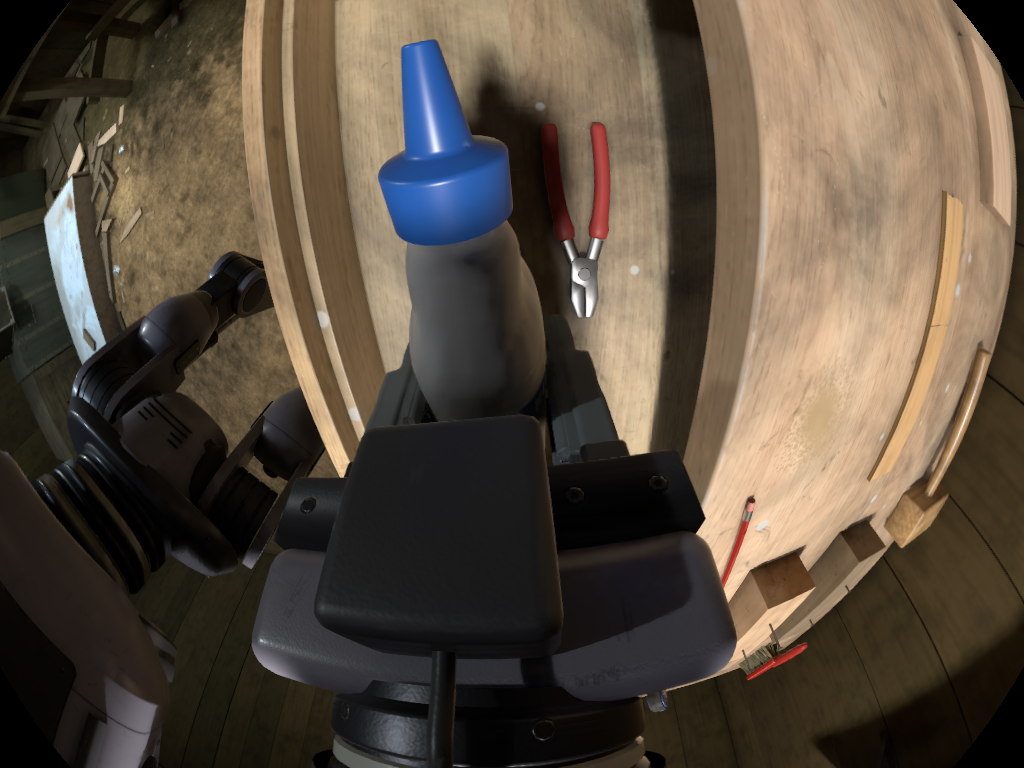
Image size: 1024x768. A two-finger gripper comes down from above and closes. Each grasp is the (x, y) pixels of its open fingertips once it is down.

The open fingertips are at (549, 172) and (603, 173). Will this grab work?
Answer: No

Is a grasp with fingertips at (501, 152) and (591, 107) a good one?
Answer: No

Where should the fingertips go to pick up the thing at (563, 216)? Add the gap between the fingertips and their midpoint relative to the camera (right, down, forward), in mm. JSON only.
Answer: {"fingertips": [[531, 176], [608, 246]], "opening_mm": 90, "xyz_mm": [50, -146, 271]}

